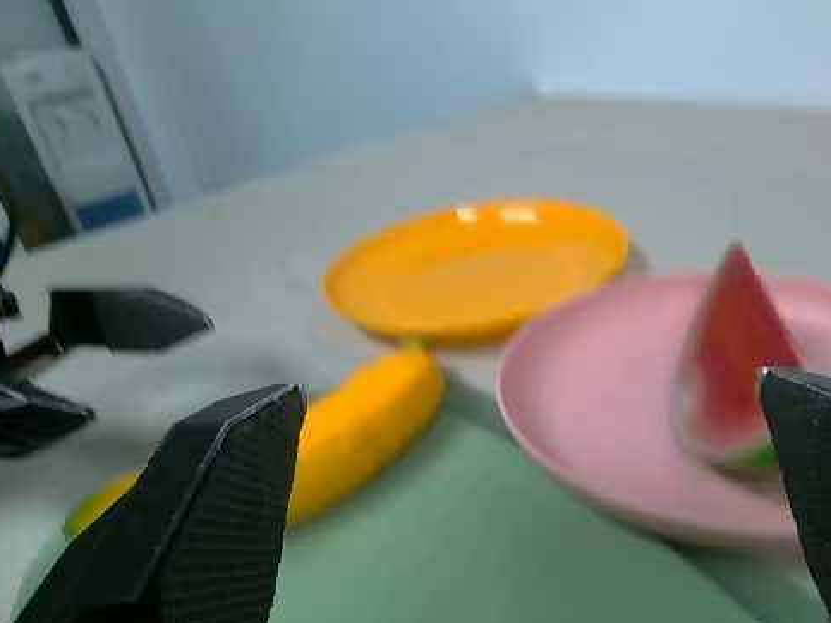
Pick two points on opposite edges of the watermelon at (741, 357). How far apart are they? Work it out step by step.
Real span ≈ 7.7 cm
Opposite edges: (716, 466), (760, 277)
Span in pixels = √((760 − 716)² + (466 − 277)²) = 194 px
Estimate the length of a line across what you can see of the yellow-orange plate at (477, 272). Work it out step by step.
Real span ≈ 19.0 cm
Opposite edges: (325, 289), (625, 256)
Span in pixels = √((625 − 325)² + (289 − 256)²) = 302 px
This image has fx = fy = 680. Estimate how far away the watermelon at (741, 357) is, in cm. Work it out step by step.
Depth = focal length × real span / span in pixels = 680 × 7.7 / 194 = 27.0 cm
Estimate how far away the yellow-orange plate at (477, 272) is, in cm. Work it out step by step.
Depth = focal length × real span / span in pixels = 680 × 19.0 / 302 = 42.8 cm
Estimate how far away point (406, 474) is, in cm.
27.8
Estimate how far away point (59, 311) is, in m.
0.288
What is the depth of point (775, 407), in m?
0.099
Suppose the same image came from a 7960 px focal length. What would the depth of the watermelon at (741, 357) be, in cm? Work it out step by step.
Depth = focal length × real span / span in pixels = 7960 × 7.7 / 194 = 315.9 cm
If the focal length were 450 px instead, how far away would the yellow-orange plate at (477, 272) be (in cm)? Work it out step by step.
Depth = focal length × real span / span in pixels = 450 × 19.0 / 302 = 28.3 cm
